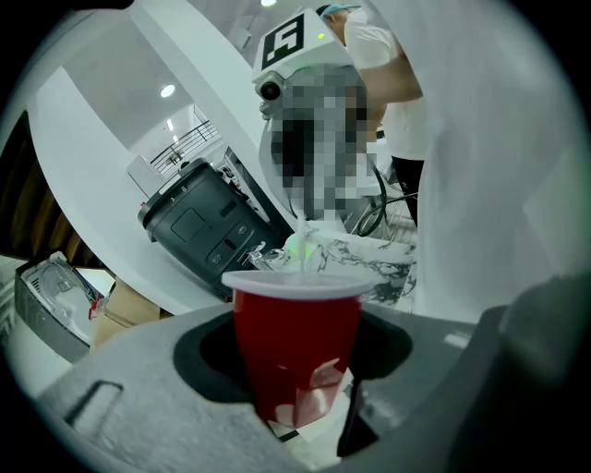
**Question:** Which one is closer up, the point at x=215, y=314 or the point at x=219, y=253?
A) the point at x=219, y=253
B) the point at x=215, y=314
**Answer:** B

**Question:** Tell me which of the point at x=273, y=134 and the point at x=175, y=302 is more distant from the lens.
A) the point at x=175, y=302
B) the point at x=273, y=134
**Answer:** A

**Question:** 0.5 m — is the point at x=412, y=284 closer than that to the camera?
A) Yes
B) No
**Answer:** A

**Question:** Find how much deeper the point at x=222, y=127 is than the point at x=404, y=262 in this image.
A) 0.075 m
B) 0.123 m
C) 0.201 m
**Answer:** C

